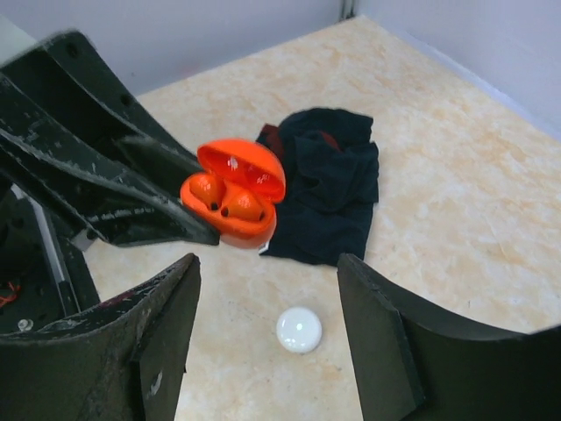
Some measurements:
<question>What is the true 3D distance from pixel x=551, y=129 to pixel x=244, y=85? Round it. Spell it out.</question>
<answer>Fifty-three centimetres.</answer>
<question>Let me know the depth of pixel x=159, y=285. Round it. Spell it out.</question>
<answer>Ten centimetres.</answer>
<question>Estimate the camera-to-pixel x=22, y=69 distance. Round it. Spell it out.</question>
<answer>Sixteen centimetres.</answer>
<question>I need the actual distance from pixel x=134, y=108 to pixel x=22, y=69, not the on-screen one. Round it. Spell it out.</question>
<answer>Five centimetres.</answer>
